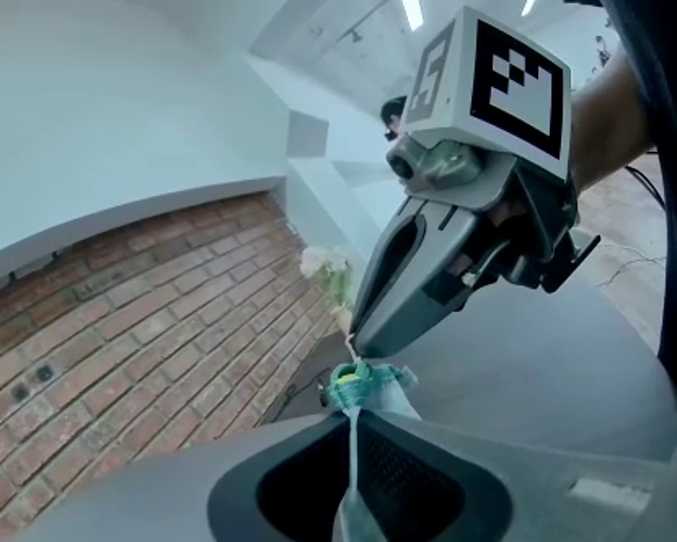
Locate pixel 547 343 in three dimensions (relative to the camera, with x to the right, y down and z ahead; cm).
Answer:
(28.2, 9.6, 26.2)

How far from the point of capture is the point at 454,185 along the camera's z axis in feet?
0.388

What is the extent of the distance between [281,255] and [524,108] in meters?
1.010

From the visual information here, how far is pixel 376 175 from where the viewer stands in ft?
8.804

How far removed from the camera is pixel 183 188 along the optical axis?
0.660 meters

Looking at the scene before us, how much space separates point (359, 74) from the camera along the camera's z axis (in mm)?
3020

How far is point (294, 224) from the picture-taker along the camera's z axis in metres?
1.189

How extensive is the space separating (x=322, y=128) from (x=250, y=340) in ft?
3.658

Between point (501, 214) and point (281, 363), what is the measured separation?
0.793 meters

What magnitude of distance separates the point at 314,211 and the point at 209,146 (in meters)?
0.513

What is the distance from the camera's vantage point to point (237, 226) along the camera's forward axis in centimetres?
93.5

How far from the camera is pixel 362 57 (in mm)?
2710

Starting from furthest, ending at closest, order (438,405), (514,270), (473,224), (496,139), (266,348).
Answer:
1. (266,348)
2. (438,405)
3. (514,270)
4. (473,224)
5. (496,139)

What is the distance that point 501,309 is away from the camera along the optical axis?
1.279ft

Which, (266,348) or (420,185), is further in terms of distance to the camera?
(266,348)

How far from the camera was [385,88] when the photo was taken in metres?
3.731

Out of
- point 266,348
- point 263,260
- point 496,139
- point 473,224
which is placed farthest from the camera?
point 263,260

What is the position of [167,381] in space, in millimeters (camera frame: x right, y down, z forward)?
(-426, 265, 512)

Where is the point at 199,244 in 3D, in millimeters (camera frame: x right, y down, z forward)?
(-463, -93, 774)

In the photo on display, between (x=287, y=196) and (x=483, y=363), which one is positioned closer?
(x=483, y=363)

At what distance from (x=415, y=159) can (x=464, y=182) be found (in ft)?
0.122

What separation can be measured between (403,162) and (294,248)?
100.7cm
